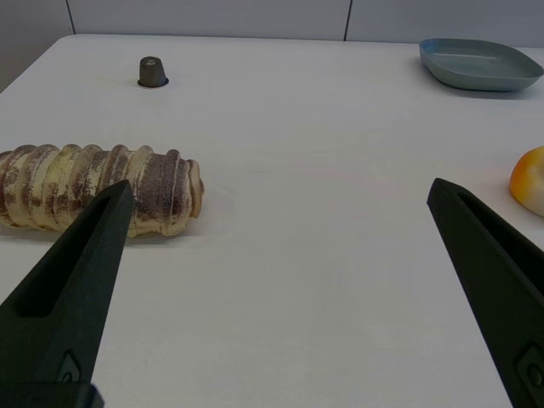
> Which is farther out, pixel (108, 87) or pixel (171, 252)?
Pixel (108, 87).
> Estimate the distance between the camera and pixel (354, 115). Answer in millimeters. No need to be exact.
About 411 millimeters.
> Estimate how far from the lens pixel (391, 121) is. Answer in millimeters. No need to be exact.
About 406 millimeters.
> How far off is pixel (468, 174) from whoever took this picture in millimeters? No need to be exact.
About 342 millimeters.
> Quick one: depth of pixel (406, 162) in millimeters? No need to be exact.
About 350 millimeters.
> Find the depth of pixel (148, 62). Answer in millimeters. No need to be exact.
About 427 millimeters.
